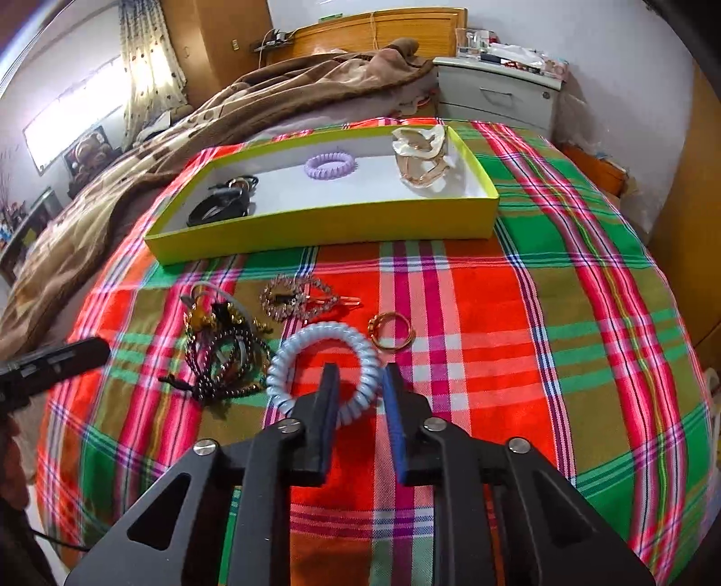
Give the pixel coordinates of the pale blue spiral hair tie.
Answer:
[322, 365]

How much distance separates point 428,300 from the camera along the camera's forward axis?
0.150m

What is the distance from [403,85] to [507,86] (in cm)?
31.5

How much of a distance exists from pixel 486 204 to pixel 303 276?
0.399 ft

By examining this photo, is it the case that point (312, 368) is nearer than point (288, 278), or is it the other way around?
point (312, 368)

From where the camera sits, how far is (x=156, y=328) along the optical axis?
16.4 centimetres

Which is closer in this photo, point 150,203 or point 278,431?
point 278,431

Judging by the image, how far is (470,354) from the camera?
0.128m

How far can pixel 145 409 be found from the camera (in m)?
0.126

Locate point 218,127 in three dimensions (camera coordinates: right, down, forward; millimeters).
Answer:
(-305, -382, 459)

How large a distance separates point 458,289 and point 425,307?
2.3 centimetres

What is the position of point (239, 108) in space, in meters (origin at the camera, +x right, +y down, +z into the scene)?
(-0.271, -0.443, 0.477)

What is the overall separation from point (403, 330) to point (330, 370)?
48 millimetres

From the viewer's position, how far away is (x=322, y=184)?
0.774 ft

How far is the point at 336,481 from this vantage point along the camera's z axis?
3.88 inches

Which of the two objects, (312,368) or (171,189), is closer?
(312,368)

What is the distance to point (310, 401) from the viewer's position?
91 mm

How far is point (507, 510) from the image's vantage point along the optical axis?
0.163 feet
